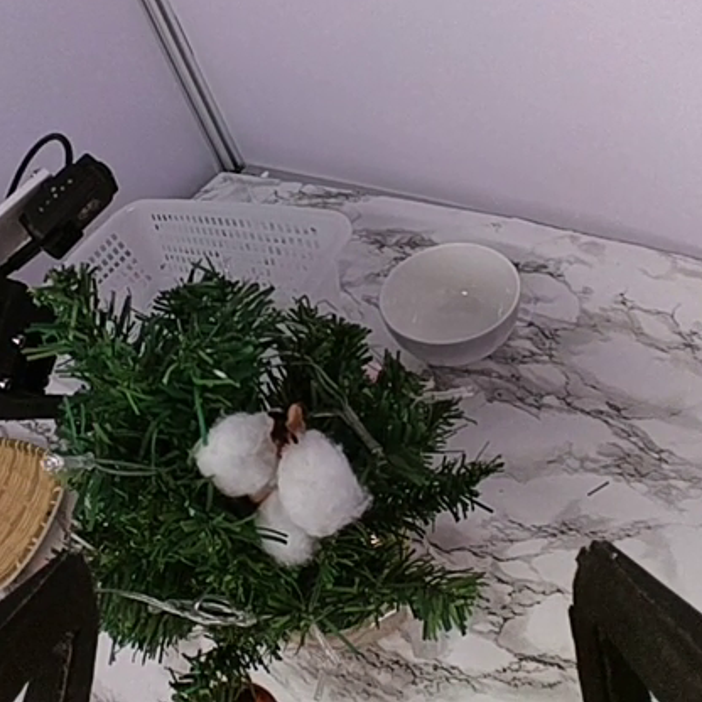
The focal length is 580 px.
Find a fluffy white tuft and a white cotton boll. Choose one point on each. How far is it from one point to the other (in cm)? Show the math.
Fluffy white tuft: pixel (297, 550), depth ≈ 18.1 cm
White cotton boll: pixel (323, 496), depth ≈ 17.3 cm
Offset across the image ≈ 2.4 cm
Depth offset = 18.1 - 17.3 = 0.8 cm
Distance = sqrt(offset across the image^2 + depth offset^2) = sqrt(2.4^2 + 0.8^2) = 2.5 cm
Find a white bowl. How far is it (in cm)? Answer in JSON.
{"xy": [451, 299], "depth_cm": 51.3}
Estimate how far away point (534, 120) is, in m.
0.524
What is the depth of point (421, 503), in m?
0.241
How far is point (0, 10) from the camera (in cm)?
61.2
